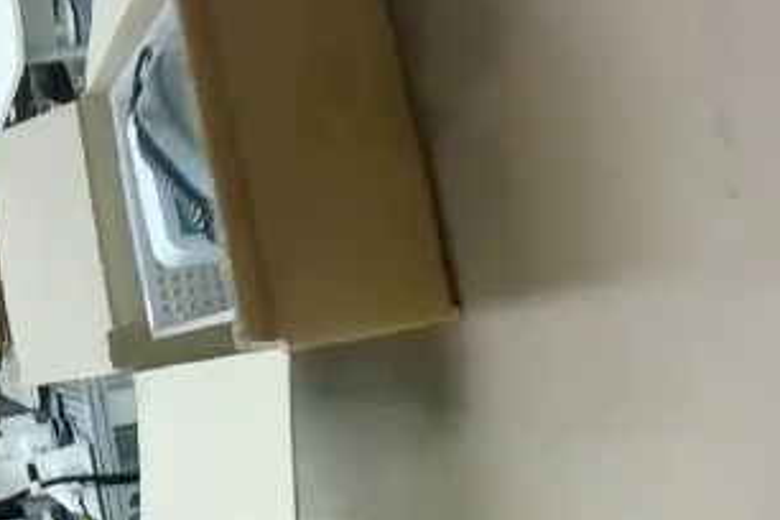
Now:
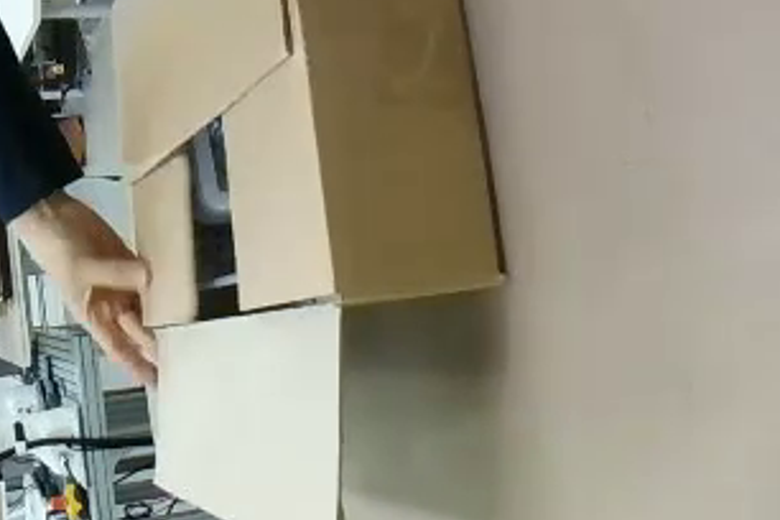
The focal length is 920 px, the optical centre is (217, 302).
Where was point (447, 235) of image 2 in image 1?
[393, 272]
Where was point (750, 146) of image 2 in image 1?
[679, 167]
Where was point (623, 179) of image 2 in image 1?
[560, 207]
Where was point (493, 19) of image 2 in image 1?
[428, 50]
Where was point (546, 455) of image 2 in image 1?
[508, 485]
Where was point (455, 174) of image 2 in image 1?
[398, 210]
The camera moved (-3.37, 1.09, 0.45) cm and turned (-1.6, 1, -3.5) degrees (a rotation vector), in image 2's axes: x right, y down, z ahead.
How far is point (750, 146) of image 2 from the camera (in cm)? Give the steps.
In image 1: (679, 167)
Lens distortion: too large to triangulate
Depth by eye ≈ 30.6 cm
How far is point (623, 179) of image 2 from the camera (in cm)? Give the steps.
In image 1: (560, 207)
Lens distortion: too large to triangulate
Depth by eye ≈ 37.6 cm
